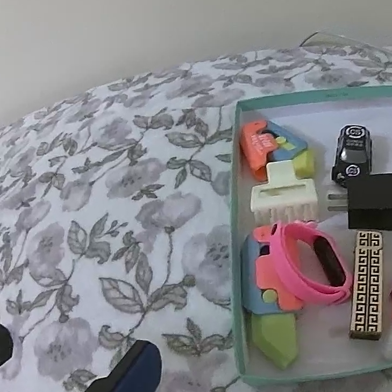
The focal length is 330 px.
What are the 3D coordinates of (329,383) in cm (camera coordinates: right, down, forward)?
(7.7, 11.6, 16.8)

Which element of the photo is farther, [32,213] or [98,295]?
[32,213]

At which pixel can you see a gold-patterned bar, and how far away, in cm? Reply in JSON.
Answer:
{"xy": [368, 287], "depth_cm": 18.6}

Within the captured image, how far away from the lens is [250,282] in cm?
21.5

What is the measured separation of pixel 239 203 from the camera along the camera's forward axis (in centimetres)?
28.6

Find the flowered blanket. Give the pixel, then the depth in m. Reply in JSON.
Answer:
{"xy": [85, 244], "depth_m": 0.329}

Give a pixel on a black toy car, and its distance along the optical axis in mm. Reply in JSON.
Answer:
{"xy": [352, 150], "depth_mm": 260}

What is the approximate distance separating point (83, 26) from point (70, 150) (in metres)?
0.284

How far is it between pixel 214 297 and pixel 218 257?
3.5 cm

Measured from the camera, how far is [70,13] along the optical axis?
559 millimetres

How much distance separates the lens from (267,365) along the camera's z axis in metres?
0.188

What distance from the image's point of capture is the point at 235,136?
323mm

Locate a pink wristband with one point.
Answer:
(316, 271)

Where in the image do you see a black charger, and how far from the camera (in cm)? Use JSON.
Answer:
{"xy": [381, 201], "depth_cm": 21.4}

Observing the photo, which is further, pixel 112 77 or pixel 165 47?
pixel 112 77

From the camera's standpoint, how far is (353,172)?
254 mm

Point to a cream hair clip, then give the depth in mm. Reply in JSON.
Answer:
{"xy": [284, 196], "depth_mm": 242}

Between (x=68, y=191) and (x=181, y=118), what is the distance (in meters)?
0.169

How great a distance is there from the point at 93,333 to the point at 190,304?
9.1 centimetres

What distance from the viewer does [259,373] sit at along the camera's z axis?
0.186 meters

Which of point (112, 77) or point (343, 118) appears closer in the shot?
point (343, 118)

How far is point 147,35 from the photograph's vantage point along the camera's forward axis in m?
0.573

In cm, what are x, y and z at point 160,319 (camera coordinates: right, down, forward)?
(-3.1, 9.2, 24.3)
